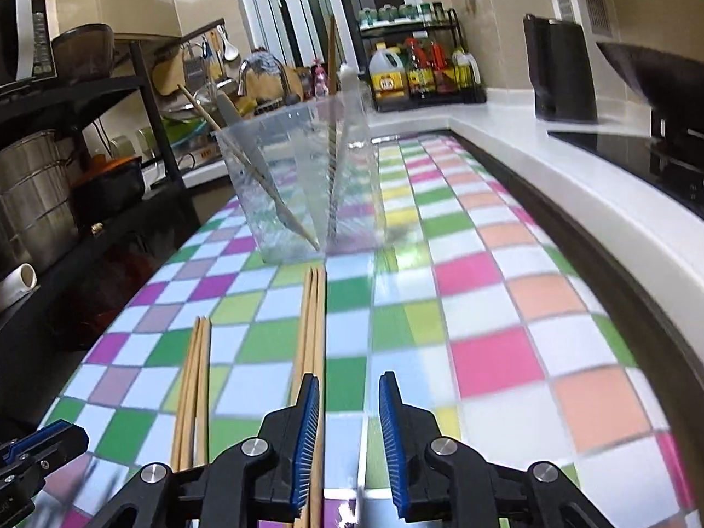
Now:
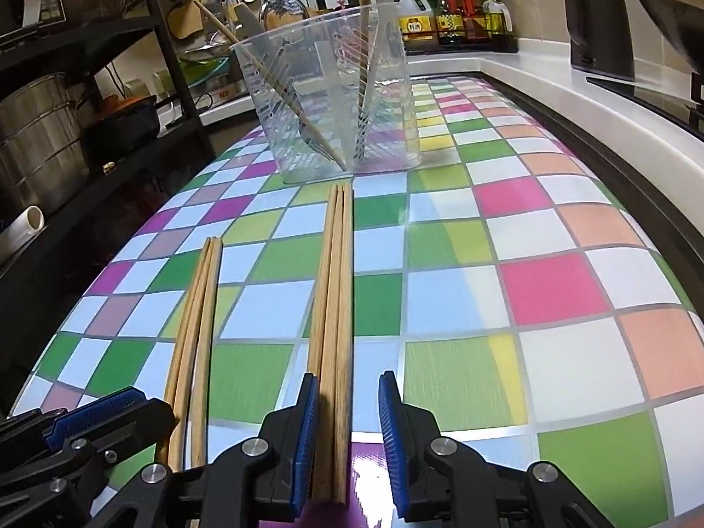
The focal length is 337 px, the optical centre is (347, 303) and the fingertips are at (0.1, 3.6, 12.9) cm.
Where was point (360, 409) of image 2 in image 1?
[332, 472]
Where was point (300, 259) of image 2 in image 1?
[280, 342]
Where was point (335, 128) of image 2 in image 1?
[306, 202]
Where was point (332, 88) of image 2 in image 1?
[302, 154]
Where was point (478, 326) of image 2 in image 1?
[429, 401]
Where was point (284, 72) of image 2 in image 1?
[262, 160]
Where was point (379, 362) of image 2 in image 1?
[346, 436]
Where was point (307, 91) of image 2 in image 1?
[279, 157]
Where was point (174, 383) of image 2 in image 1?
[178, 452]
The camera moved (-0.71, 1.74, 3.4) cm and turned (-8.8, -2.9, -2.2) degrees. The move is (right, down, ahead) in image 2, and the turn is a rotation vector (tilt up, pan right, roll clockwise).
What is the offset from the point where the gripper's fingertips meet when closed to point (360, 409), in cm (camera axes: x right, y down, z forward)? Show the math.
In image 1: (332, 472)
Lens distortion: too large to triangulate
Depth by eye ≈ 12.8 cm
Right of the camera ≈ 0.5 cm
Down from the camera ≈ 4.2 cm
From the fingertips = (right, down, depth) − fingertips = (0.5, 4.2, 12.8) − (0.1, 3.6, 12.9) = (0.4, 0.6, -0.1) cm
Between the fingers? yes
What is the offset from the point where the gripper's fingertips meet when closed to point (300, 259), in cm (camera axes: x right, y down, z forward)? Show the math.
In image 1: (280, 342)
Lens distortion: small
Corrected for the turn = (280, 342) rotated by (8.8, 2.9, 2.2) degrees = (297, 288)
Parallax in y = 288 − 259 = 29 px
Pixels from centre = 288 − 303 = -15 px
Depth = (focal length × move down − pixels from centre × move ahead) ÷ parallax = (337 × 1.74 − (-15) × 3.4) ÷ 29 = (586.38 − (-51)) ÷ 29 = 637.38 ÷ 29 = 22.0 cm
Right of the camera = (x − centre x) × depth ÷ focal length = (300 − 347) × 22.0 ÷ 337 = -3.1 cm
Down from the camera = (y − centre y) × depth ÷ focal length = (259 − 303) × 22.0 ÷ 337 = -2.9 cm
From the fingertips = (right, down, depth) − fingertips = (-3.1, -2.9, 22.0) − (0.1, 3.6, 12.9) = (-3.2, -6.5, 9.1) cm
Between the fingers? no
